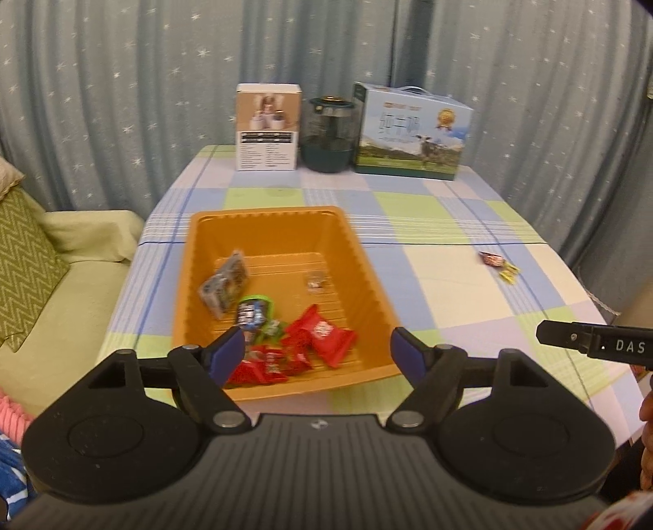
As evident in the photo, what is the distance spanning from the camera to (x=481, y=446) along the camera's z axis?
0.152ft

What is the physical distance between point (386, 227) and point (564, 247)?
135.0 centimetres

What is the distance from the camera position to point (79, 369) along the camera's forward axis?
549 mm

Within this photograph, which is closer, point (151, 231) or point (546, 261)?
point (151, 231)

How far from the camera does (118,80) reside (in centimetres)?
61.8

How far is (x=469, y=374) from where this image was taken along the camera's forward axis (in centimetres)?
8.7

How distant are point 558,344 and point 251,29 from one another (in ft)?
2.923

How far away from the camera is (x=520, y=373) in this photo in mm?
77

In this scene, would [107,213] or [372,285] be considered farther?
[107,213]

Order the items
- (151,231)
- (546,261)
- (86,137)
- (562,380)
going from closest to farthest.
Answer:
(562,380) → (151,231) → (546,261) → (86,137)

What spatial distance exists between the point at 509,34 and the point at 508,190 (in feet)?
2.115

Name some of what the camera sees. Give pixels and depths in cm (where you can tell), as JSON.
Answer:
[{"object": "yellow snack", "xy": [507, 274], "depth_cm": 45.6}, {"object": "dark glass jar", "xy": [328, 137]}, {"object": "grey packet", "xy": [224, 283], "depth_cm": 33.8}, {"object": "dark red snack", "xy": [491, 259], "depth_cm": 47.2}, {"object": "white box", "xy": [267, 126], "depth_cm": 60.0}, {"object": "orange tray", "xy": [369, 281], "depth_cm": 33.3}]

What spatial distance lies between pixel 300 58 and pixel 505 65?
2.146ft

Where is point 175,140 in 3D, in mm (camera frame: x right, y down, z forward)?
(-438, -362, 809)

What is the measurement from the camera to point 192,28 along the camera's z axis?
1.938 ft

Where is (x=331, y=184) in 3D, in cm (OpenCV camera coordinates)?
(2.7, -15.9, 63.9)

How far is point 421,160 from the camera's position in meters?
0.692

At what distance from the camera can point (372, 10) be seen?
0.563 m
